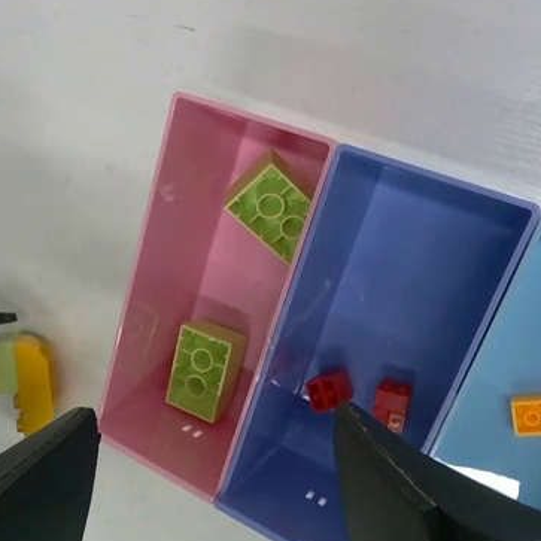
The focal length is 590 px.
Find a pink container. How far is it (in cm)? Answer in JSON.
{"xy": [204, 269], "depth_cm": 32.8}
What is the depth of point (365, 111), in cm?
27.8
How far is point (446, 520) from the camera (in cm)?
7.5
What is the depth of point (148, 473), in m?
0.380
